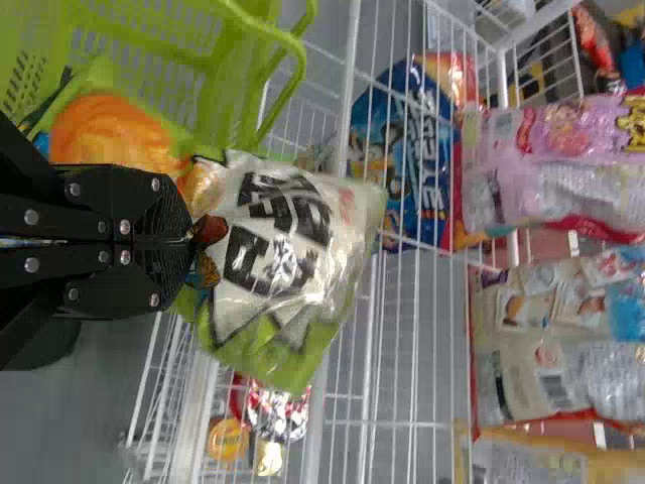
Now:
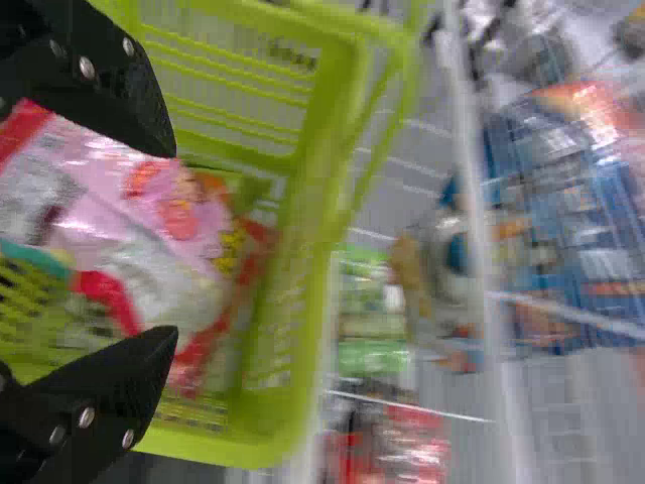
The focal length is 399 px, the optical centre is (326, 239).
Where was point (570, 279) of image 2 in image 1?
[409, 206]
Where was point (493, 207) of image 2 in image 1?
[373, 144]
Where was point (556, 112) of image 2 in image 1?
[429, 77]
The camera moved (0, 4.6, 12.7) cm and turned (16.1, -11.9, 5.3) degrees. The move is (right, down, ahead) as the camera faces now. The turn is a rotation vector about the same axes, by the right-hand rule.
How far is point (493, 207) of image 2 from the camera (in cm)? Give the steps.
In image 1: (373, 144)
Lens distortion: small
Without the rotation = (373, 144) rotated by (-16.1, 11.9, -5.3) degrees = (454, 249)
Shift in y = 249 − 207 = 42 px
Pixels from centre = 249 − 239 = 10 px
Depth = (focal length × move down − pixels from centre × move ahead) / shift = (399 × 4.6 − 10 × 12.7) / 42 = (1835.4 − 127) / 42 = 1708.4 / 42 = 40.7 cm
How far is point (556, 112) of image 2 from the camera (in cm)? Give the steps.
In image 1: (429, 77)
Lens distortion: small
Without the rotation = (429, 77) rotated by (-16.1, 11.9, -5.3) degrees = (502, 178)
Shift in y = 178 − 112 = 66 px
Pixels from centre = 178 − 239 = -61 px
Depth = (focal length × move down − pixels from centre × move ahead) / shift = (399 × 4.6 − (-61) × 12.7) / 66 = (1835.4 − (-774.7)) / 66 = 2610.1 / 66 = 39.5 cm
